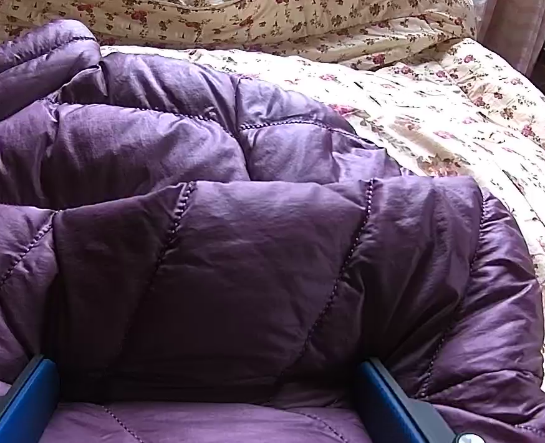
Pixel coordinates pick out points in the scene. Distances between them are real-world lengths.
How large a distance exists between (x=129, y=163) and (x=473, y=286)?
0.395ft

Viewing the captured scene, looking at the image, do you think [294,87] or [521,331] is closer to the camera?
[521,331]

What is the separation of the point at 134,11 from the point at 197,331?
0.678m

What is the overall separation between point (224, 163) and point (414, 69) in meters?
0.729

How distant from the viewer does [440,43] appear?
0.763m

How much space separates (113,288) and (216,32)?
0.661m

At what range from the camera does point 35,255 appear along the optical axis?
90 mm

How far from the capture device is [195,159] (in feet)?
0.435

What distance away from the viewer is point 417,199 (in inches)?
4.43

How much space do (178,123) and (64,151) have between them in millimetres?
44

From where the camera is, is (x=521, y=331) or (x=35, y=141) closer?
(x=521, y=331)

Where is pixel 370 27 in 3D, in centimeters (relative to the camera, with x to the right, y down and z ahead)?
(22.9, -42.6, 75.1)

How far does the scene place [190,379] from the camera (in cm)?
9.2

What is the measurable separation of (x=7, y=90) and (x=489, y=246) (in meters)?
0.202

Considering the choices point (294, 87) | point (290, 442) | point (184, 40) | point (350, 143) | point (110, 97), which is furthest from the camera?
point (184, 40)

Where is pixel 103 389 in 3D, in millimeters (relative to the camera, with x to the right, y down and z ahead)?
(-45, 46, 90)

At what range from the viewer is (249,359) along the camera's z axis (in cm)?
9.3

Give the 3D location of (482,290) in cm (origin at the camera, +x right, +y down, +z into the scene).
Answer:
(6.6, 1.9, 10.5)

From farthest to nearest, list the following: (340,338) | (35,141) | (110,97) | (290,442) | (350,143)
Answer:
1. (350,143)
2. (110,97)
3. (35,141)
4. (340,338)
5. (290,442)

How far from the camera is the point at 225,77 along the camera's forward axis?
177 millimetres

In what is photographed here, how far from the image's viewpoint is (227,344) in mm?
92

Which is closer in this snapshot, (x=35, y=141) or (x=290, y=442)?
(x=290, y=442)

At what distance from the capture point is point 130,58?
0.167m
